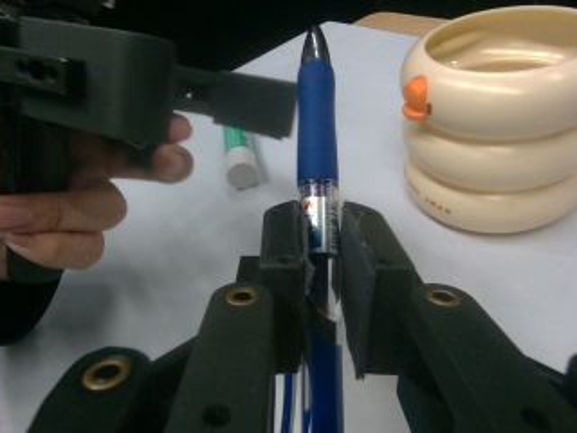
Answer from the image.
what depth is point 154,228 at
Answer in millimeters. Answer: roughly 314 millimeters
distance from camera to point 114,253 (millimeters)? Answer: roughly 302 millimeters
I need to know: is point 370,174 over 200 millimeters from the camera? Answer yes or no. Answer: yes
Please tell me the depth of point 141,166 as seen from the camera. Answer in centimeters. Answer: roughly 17.6 centimeters
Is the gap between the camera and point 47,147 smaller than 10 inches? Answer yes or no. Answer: yes
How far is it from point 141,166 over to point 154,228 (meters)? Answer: roughly 0.148 meters
